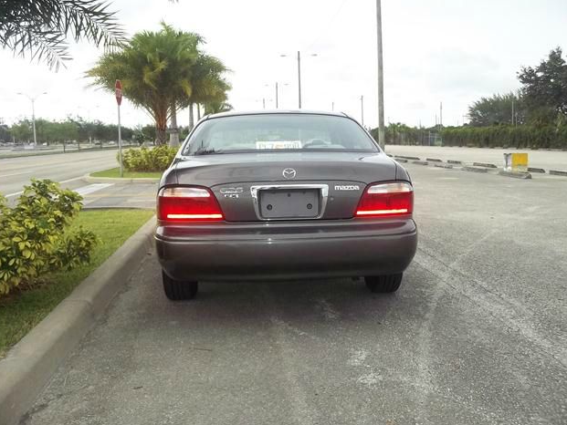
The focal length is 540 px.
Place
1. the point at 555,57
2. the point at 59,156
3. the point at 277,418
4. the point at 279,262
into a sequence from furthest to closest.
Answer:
1. the point at 555,57
2. the point at 59,156
3. the point at 279,262
4. the point at 277,418

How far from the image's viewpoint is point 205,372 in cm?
299

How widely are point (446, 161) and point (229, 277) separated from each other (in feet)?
72.2

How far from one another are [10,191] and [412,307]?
11.8 m

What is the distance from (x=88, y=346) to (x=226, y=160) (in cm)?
149

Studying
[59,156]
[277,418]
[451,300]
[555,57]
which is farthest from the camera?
[555,57]

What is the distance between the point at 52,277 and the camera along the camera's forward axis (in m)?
4.42

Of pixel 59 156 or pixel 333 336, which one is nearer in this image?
pixel 333 336

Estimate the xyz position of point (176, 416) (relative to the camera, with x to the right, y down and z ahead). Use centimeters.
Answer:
(-50, 95, 253)

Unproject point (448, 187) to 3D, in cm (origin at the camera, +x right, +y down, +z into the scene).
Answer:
(398, -61, 1307)

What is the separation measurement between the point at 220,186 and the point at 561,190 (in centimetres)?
1088

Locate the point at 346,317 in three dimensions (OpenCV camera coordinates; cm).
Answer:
(45, 75, 386)

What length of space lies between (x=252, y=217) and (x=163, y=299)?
4.34 feet

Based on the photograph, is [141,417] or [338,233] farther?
[338,233]

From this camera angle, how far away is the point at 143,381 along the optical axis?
2.89m

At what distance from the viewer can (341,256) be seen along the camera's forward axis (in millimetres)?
3428

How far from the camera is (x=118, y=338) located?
350 centimetres

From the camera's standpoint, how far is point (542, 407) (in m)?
2.57

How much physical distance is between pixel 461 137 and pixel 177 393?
6106 cm

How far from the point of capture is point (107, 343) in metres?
3.43

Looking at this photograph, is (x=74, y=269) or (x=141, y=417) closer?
(x=141, y=417)

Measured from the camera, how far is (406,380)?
287 centimetres

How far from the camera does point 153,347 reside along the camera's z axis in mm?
3354
